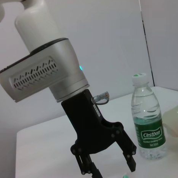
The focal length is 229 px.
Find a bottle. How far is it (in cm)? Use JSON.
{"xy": [148, 125], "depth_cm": 45.5}
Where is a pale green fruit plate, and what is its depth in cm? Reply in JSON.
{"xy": [176, 115], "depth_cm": 56.5}
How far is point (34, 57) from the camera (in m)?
0.324
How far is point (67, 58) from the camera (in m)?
0.331
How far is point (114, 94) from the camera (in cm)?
97.3
